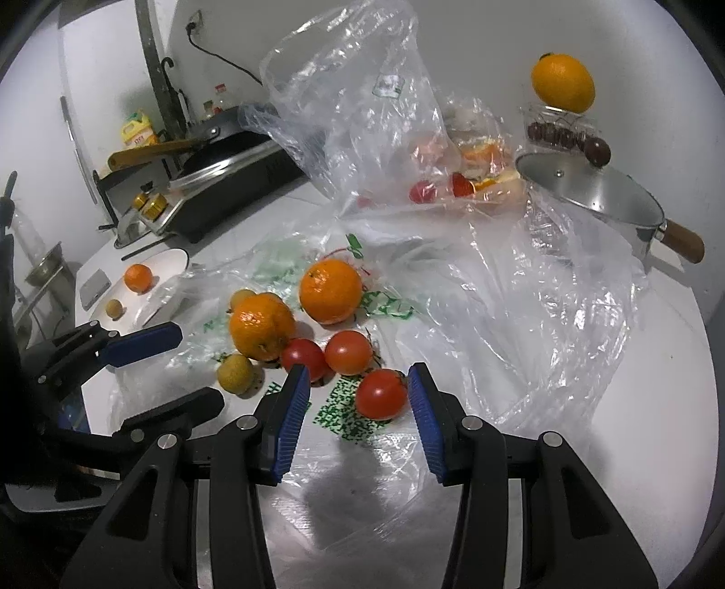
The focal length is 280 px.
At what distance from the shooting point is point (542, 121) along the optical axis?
11.04 inches

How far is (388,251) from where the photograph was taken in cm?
19.3

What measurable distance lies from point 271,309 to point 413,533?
15.1 cm

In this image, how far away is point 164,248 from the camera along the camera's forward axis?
1.319ft

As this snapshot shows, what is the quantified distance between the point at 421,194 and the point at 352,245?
0.376 feet

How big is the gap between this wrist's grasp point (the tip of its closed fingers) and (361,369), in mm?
32

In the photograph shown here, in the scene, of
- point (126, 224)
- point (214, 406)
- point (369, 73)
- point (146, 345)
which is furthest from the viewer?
point (126, 224)

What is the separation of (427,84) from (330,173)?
0.553 feet

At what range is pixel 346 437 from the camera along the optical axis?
0.462ft

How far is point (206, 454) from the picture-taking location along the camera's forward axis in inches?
2.54

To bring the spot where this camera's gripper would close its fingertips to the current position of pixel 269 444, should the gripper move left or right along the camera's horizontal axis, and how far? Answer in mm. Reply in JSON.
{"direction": "left", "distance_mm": 27}

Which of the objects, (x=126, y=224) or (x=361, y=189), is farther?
(x=126, y=224)

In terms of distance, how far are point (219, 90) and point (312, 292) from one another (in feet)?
2.742

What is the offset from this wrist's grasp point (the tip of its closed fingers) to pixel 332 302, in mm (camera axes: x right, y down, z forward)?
(-18, -32, 53)

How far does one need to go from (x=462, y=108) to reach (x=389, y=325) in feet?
1.003

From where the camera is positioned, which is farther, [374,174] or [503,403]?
[374,174]

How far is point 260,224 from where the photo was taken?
36.4 cm

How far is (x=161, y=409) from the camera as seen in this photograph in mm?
96

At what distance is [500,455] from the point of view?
0.060 meters

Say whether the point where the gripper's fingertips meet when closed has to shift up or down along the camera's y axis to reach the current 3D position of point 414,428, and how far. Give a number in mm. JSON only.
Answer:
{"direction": "down", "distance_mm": 35}

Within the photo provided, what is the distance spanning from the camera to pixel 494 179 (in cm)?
29.7

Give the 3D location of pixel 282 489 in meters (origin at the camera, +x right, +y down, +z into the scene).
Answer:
(-0.041, 0.105, 0.122)

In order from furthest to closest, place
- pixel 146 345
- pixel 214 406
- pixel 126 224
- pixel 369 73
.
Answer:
1. pixel 126 224
2. pixel 369 73
3. pixel 146 345
4. pixel 214 406

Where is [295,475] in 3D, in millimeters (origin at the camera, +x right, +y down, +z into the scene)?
(-34, 98, 127)

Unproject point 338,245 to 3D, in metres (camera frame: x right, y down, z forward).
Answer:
(-0.016, -0.041, 0.222)

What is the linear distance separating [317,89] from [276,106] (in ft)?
0.191
